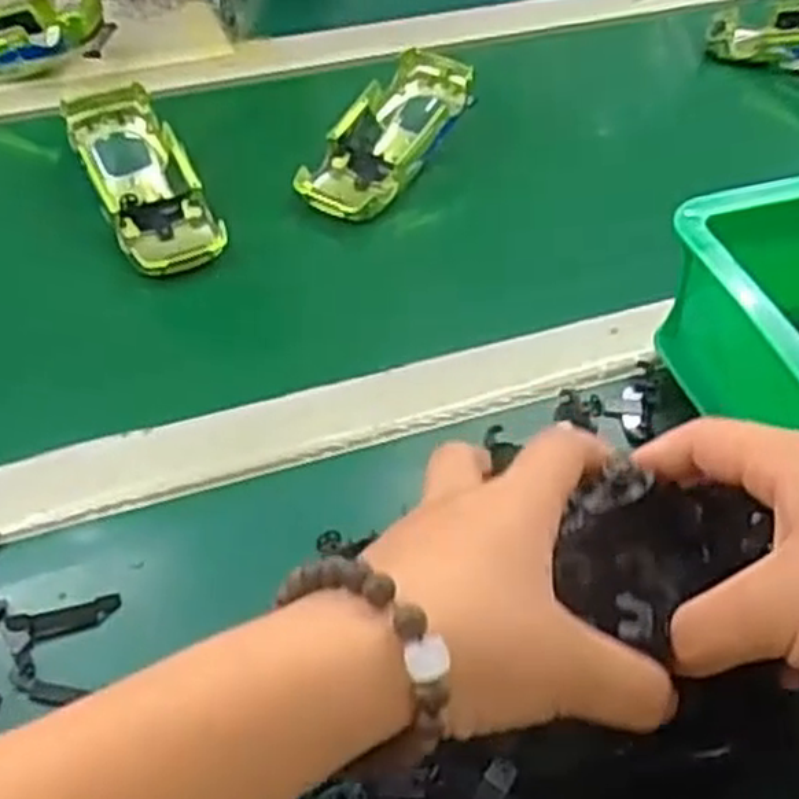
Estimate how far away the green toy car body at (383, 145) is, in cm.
59.7
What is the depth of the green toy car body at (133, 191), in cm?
56.2
